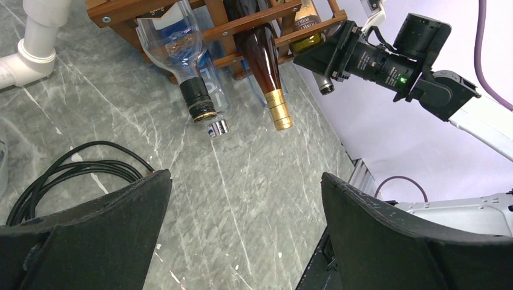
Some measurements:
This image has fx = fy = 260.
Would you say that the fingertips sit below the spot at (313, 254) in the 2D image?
No
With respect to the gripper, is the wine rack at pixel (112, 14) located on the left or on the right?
Left
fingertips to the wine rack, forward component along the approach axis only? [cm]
17.1 cm
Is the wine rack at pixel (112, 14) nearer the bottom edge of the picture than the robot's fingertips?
No
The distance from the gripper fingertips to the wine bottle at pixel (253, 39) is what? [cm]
31.5 cm
